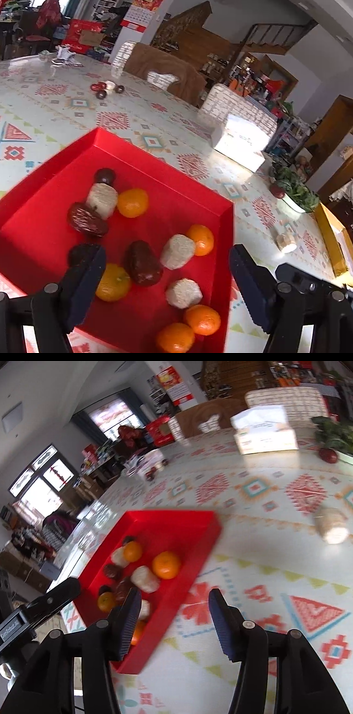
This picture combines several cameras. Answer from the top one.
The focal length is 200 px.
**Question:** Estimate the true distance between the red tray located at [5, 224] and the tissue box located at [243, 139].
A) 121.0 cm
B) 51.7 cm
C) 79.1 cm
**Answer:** B

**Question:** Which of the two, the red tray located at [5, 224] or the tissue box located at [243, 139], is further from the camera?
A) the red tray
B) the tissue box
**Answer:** B

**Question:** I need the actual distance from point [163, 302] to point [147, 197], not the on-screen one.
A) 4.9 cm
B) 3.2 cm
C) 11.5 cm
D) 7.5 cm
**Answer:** C

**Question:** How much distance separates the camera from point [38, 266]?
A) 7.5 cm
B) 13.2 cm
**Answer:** B

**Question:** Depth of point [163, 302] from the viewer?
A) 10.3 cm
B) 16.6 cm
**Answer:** B

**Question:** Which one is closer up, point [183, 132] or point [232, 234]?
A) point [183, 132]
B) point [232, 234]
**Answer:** B

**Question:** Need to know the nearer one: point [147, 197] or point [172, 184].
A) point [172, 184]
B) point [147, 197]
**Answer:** B

